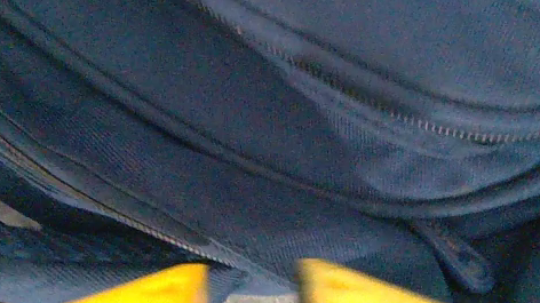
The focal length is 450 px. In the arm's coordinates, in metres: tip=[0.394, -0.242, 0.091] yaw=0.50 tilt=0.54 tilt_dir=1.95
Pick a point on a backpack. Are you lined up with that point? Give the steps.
Backpack: at (246, 60)
Where the gripper would land: (243, 260)
Error right in the image ≈ 0.001 m
Error up in the image ≈ 0.053 m
Image right, in the arm's axes = (cos(yaw), sin(yaw)) = (cos(0.50), sin(0.50)) = (0.878, 0.479)
Image up, in the arm's axes = (-sin(yaw), cos(yaw)) = (-0.479, 0.878)
Move = error right · image right + error up · image up = 0.001 · (0.878, 0.479) + 0.053 · (-0.479, 0.878) = (-0.025, 0.047) m
Goal = tip + move = (0.394, -0.242) + (-0.025, 0.047) = (0.369, -0.195) m
Distance to move = √((-0.025)² + 0.047²) = 0.053 m
Lined up (within 0.02 m)? 0.053 ≥ 0.02, so no
